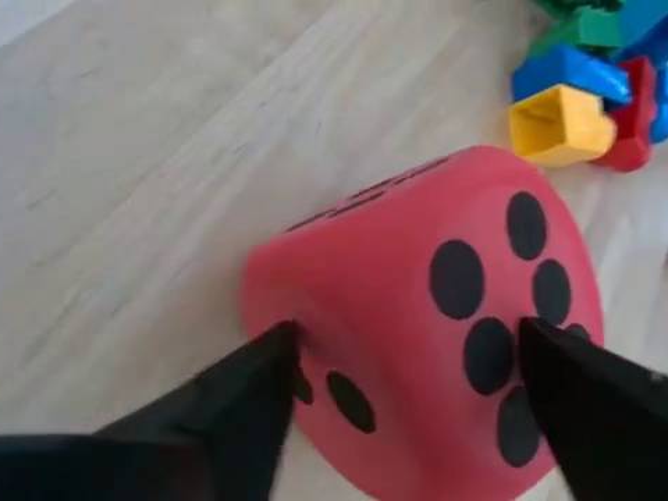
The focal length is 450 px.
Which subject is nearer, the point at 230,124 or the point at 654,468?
the point at 654,468

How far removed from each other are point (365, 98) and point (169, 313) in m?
0.087

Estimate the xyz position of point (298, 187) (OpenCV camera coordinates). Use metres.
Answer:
(-0.010, -0.018, 0.132)

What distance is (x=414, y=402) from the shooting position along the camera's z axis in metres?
0.084

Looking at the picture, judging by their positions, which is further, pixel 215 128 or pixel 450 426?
pixel 215 128

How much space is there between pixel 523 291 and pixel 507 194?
22 millimetres

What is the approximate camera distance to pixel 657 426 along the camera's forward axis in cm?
5.9

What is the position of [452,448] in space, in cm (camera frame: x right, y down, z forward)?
(2.3, 3.8, 8.5)

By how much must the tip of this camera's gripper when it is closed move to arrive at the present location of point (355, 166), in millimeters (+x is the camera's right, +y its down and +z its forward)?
(-10, -46, 32)

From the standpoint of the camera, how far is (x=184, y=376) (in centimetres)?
11.6

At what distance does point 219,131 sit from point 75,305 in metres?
0.055

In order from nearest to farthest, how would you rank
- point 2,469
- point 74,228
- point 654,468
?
1. point 2,469
2. point 654,468
3. point 74,228

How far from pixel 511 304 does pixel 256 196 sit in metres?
0.072

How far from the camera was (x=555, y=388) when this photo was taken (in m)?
0.085

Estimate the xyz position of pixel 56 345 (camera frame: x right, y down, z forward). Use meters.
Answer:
(-0.062, 0.021, 0.103)

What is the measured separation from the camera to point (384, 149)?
0.146 metres

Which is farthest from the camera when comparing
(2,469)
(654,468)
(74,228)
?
(74,228)

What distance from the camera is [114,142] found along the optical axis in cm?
11.0

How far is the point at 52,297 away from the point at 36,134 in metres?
0.036

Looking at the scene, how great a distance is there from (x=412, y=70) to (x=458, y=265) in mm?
90

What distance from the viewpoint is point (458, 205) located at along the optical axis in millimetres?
91

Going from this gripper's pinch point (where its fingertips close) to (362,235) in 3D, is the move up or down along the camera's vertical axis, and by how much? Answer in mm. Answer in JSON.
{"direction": "up", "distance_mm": 23}

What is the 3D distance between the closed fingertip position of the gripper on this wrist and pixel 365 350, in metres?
0.025

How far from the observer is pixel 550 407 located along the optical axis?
3.44 inches

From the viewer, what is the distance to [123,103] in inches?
4.41

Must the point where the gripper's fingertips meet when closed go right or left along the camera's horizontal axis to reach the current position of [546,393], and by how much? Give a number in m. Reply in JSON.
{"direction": "right", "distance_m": 0.026}

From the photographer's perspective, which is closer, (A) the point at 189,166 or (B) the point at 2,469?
(B) the point at 2,469
